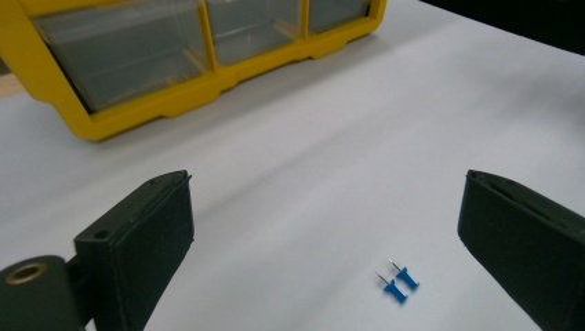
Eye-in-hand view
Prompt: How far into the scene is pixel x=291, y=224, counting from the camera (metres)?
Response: 0.217 m.

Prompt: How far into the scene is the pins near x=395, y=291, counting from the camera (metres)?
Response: 0.184 m.

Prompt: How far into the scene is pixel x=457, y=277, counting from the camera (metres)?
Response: 0.192 m.

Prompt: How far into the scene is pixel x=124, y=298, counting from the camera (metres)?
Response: 0.061 m.

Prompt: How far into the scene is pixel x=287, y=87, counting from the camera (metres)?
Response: 0.333 m.

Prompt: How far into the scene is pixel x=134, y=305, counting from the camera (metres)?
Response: 0.064 m.

